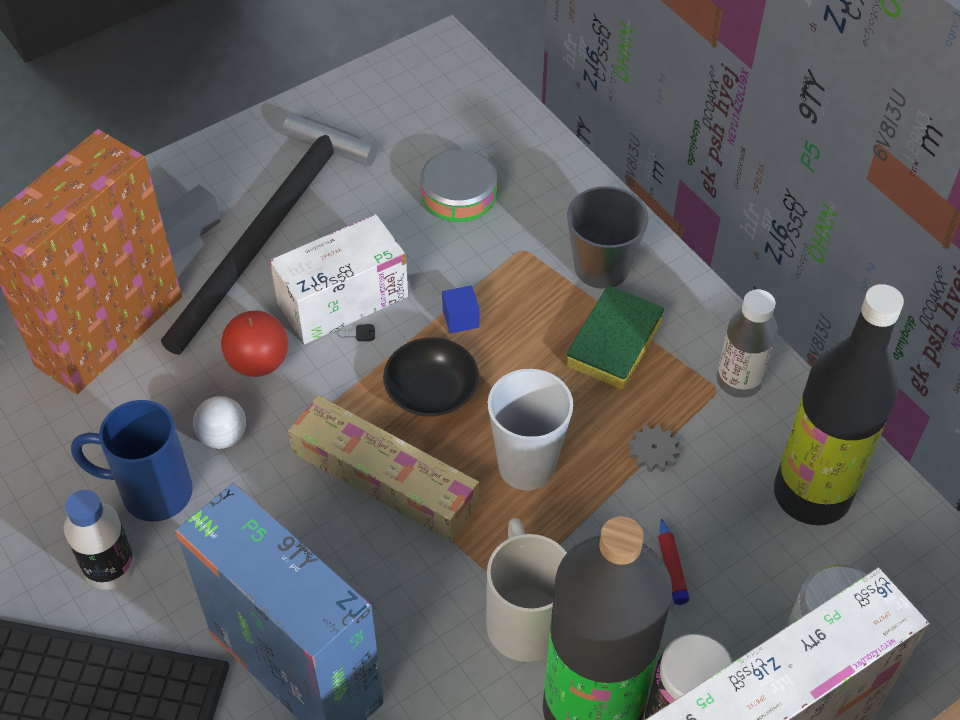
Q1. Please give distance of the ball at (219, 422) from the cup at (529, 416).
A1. approx 0.30 meters

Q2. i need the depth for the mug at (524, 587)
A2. About 1.33 meters.

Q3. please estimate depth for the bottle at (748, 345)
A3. I'd say 1.40 meters.

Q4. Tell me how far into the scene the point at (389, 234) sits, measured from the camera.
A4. Close to 1.50 meters.

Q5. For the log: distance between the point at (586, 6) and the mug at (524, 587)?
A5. 0.84 meters or so.

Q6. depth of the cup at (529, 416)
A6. It's 1.40 meters away.

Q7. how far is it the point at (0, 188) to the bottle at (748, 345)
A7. Just about 1.70 meters.

